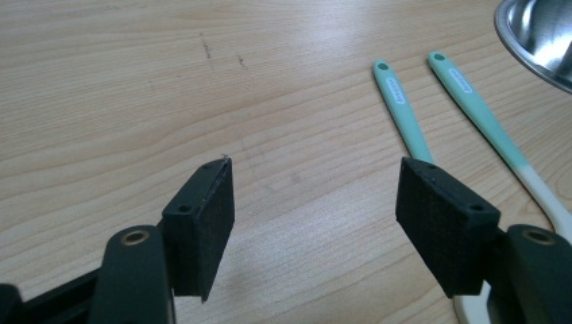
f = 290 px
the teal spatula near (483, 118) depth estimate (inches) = 7.6
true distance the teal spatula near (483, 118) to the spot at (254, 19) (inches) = 7.3
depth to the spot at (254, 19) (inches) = 9.4
